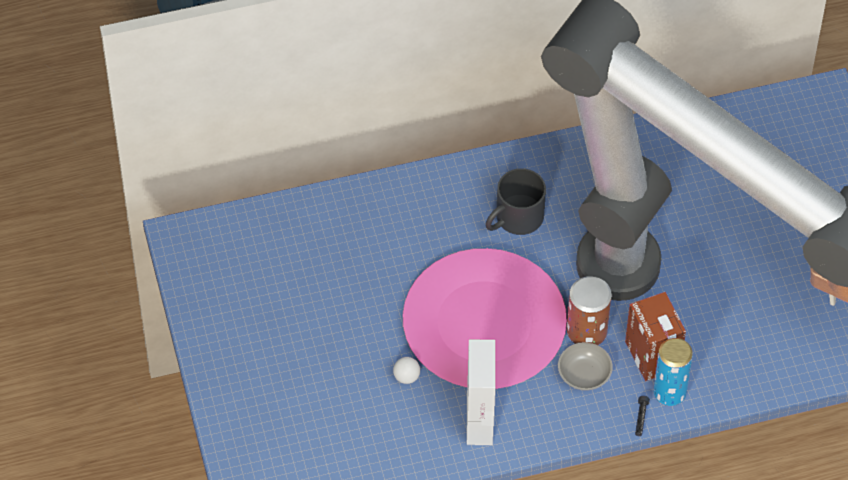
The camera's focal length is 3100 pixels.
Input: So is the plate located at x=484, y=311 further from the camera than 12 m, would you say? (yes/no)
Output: No.
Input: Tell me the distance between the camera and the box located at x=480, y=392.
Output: I'd estimate 4.78 m.
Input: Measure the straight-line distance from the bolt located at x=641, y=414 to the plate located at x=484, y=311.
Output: Estimated: 0.32 m.
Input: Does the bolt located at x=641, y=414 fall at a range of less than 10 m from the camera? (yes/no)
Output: Yes.
